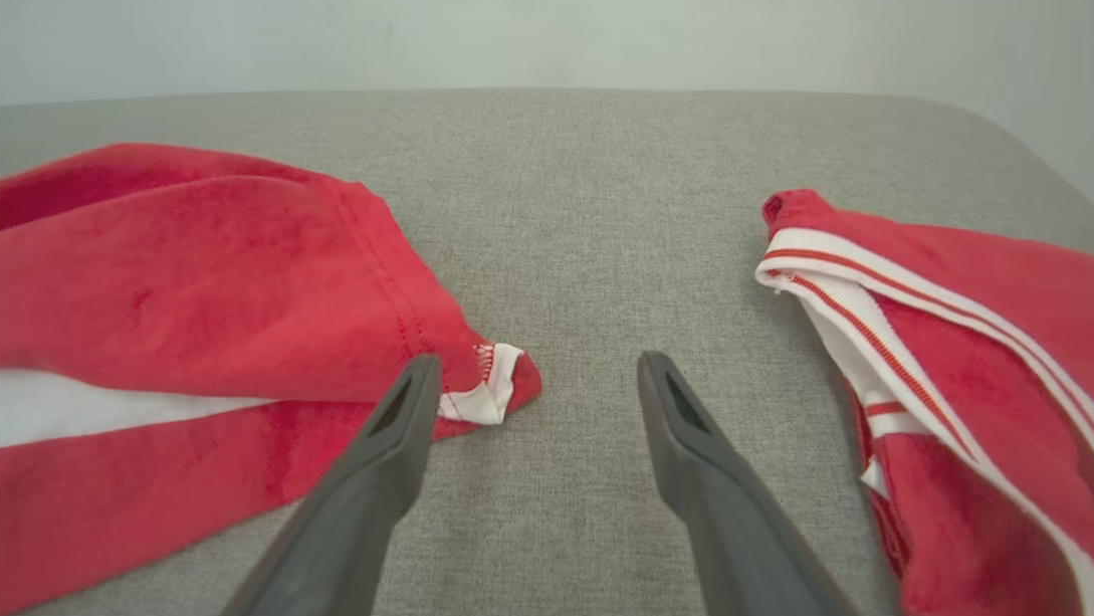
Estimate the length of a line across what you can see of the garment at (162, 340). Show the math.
True size ~ 12.4 cm
Edges: (94, 151), (230, 524)
Size in pixels = sqrt((230 - 94)**2 + (524 - 151)**2) = 397 px
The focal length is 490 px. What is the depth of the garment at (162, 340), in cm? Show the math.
Distance from the camera = focal length * true size / size in pixels = 490 * 12.4 / 397 = 15.3 cm
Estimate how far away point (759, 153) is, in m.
0.28
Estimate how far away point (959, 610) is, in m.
0.12
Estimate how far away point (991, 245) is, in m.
0.18
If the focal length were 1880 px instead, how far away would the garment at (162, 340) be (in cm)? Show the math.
Distance from the camera = focal length * true size / size in pixels = 1880 * 12.4 / 397 = 58.7 cm
